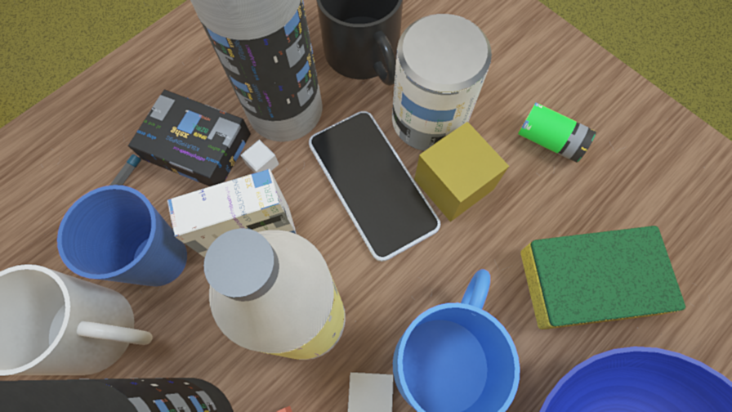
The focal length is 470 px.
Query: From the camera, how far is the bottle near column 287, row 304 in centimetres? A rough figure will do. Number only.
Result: 23
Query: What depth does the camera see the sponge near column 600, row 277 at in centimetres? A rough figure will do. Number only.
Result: 38
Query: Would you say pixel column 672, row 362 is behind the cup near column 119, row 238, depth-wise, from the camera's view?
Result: No.
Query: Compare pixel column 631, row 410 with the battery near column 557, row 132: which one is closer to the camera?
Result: pixel column 631, row 410
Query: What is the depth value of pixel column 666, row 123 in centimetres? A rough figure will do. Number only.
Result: 47
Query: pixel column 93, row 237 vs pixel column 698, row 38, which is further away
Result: pixel column 698, row 38
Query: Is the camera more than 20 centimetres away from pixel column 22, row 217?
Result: Yes.
